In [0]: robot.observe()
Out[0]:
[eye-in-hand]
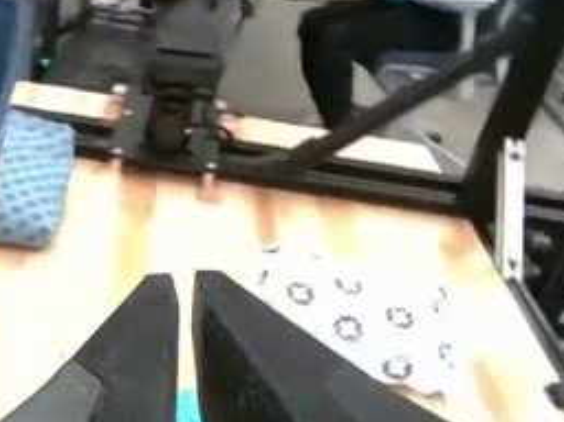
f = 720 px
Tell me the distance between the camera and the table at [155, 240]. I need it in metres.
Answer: 0.709
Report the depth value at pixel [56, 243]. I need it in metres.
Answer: 0.662
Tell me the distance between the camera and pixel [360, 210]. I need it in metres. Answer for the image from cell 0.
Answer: 0.867
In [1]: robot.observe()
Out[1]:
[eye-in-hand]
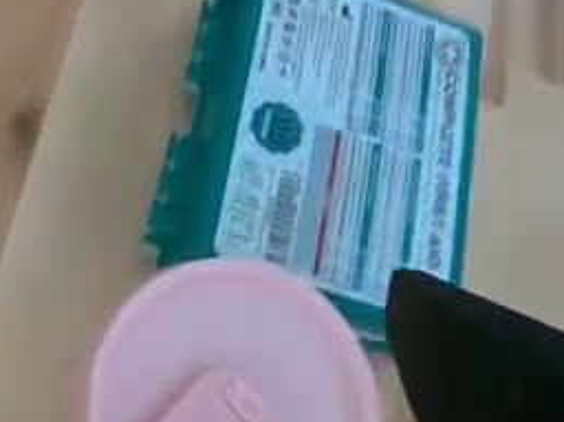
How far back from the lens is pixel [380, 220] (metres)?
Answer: 0.290
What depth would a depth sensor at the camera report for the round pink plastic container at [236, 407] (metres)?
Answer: 0.208
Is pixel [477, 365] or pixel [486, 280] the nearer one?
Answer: pixel [477, 365]
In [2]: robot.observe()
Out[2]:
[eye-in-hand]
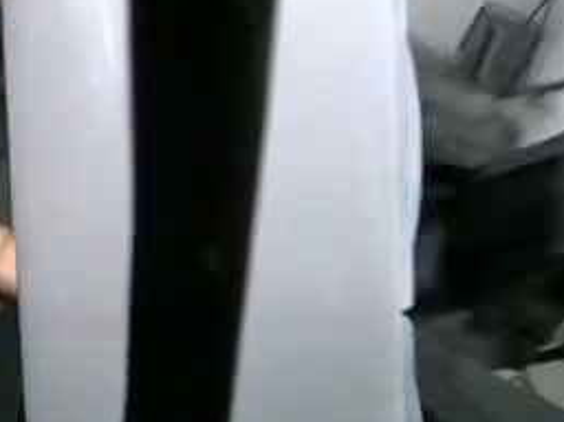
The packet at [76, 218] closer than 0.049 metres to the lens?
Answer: No
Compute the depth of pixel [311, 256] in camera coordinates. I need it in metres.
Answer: 0.065
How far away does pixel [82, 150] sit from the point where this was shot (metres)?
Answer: 0.062
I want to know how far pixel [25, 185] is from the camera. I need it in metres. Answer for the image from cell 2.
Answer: 0.063
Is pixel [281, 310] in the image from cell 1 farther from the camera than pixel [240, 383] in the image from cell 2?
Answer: Yes
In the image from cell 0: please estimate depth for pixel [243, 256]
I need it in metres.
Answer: 0.726
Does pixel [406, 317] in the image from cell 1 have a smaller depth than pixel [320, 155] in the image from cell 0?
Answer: Yes
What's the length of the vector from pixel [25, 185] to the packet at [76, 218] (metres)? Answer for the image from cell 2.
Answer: 0.006
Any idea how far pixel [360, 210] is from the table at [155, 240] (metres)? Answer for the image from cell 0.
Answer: 0.267
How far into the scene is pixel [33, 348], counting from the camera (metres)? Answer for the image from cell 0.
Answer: 0.542
